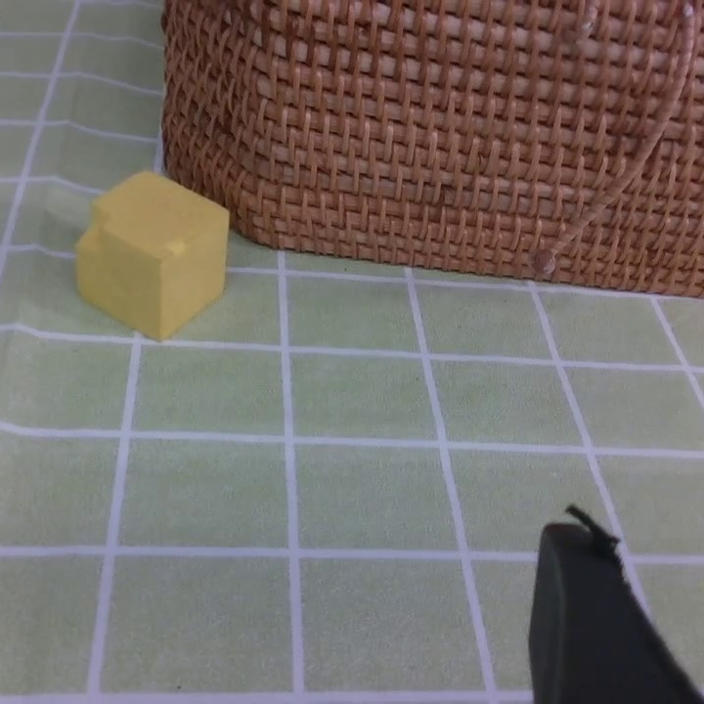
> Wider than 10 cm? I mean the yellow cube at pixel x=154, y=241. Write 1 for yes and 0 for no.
0
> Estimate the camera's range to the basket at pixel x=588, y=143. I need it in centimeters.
29.4 cm.
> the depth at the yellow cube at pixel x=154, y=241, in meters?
0.267 m.
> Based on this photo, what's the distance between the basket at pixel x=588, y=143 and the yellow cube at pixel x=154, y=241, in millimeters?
146 mm.
